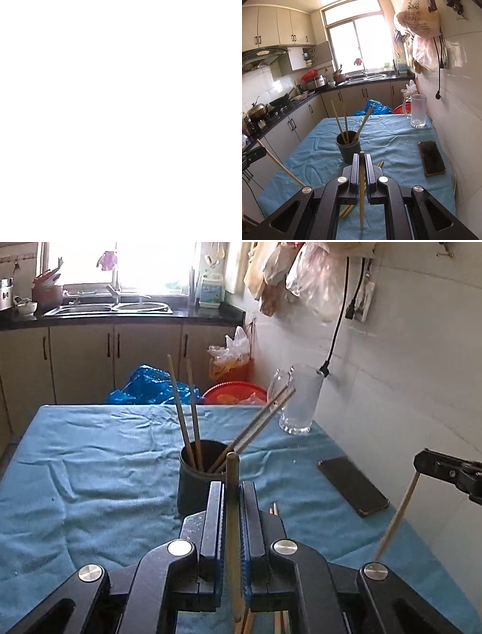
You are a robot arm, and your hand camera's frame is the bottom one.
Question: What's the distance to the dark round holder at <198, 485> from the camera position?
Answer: about 37.5 centimeters

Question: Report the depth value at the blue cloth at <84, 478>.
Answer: about 43.9 centimeters

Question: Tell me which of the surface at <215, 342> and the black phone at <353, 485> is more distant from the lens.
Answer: the surface at <215, 342>

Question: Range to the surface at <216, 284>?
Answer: about 174.0 centimeters

